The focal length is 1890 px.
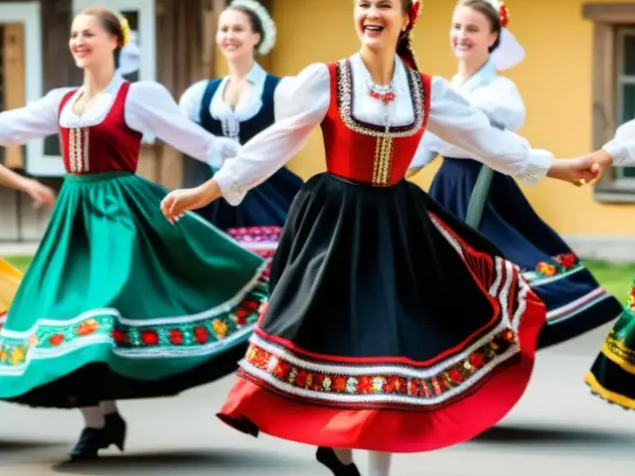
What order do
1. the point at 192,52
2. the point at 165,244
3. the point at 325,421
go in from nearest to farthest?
the point at 325,421, the point at 165,244, the point at 192,52

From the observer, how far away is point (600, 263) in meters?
14.7

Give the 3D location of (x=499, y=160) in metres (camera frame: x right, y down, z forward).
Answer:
(0.60, -0.25, 6.22)

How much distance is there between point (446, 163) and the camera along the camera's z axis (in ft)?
26.1

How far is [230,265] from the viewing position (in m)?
7.25

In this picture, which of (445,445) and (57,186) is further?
(57,186)

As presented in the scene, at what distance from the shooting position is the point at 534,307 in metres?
6.18

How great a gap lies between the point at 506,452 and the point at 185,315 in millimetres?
1332

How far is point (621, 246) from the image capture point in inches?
593

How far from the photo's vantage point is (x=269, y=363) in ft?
18.7

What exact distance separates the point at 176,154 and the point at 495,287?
37.3 ft

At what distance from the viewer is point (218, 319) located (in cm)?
710

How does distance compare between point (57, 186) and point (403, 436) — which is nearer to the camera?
point (403, 436)

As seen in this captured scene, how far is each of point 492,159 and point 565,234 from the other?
9393 millimetres

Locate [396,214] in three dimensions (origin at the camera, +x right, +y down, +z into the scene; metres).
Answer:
(0.24, -0.07, 5.90)

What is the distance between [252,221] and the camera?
8.35 metres

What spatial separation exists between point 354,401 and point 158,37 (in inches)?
474

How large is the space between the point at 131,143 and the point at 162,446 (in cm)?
121

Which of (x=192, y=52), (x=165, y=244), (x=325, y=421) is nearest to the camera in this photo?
(x=325, y=421)

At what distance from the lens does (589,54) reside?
15.2 meters

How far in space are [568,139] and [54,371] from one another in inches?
368

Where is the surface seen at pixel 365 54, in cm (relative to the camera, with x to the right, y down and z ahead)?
(15, -58, 595)
